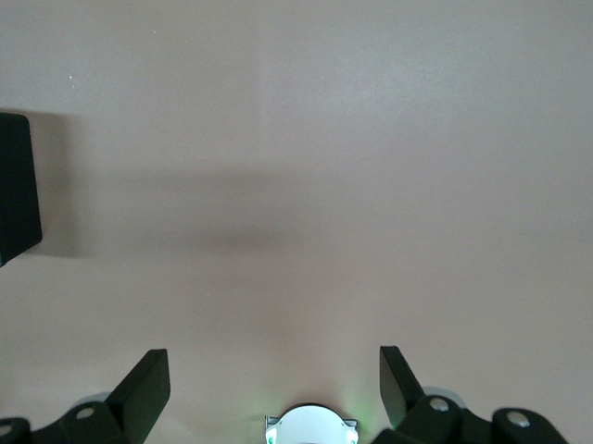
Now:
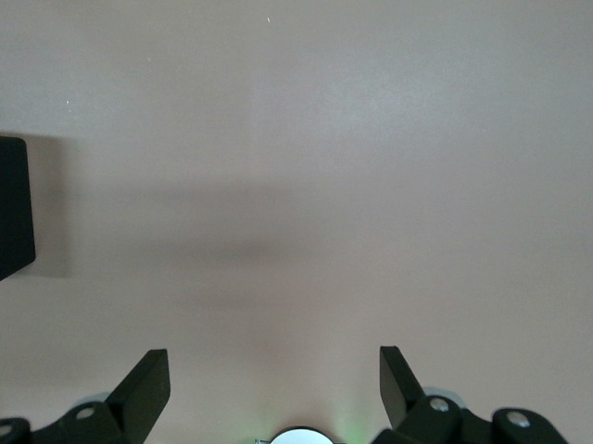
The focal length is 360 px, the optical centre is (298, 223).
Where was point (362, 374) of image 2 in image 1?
[371, 351]
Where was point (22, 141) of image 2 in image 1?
[25, 118]
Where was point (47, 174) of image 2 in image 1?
[52, 152]
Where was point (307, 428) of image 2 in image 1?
[316, 405]
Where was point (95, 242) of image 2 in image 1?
[102, 222]
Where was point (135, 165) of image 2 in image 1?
[142, 142]
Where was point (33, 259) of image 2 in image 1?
[40, 239]
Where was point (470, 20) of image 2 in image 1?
out of view
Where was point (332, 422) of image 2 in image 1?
[340, 398]
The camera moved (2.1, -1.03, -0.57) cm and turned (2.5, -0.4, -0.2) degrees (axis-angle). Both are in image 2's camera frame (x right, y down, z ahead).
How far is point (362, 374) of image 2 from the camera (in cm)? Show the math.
Match in image 1: (371, 351)
Lens distortion: small
Without the rotation = (371, 351) rotated by (-2.5, 0.4, 0.2) degrees = (374, 369)
Shift in x = 374 - 362 = 12 px
Pixels from centre = 374 - 298 = 76 px
Depth = (focal length * move right - pixels from centre * move ahead) / shift = (360 * 2.1 - 76 * (-0.57)) / 12 = (756 - (-43.32)) / 12 = 799.32 / 12 = 66.6 cm
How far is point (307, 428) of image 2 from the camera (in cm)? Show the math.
Match in image 1: (316, 405)
Lens distortion: small
Without the rotation = (316, 405) rotated by (-2.5, 0.4, 0.2) degrees = (318, 425)
Shift in x = 318 - 307 = 11 px
Pixels from centre = 318 - 298 = 20 px
Depth = (focal length * move right - pixels from centre * move ahead) / shift = (360 * 2.1 - 20 * (-0.57)) / 11 = (756 - (-11.4)) / 11 = 767.4 / 11 = 69.8 cm
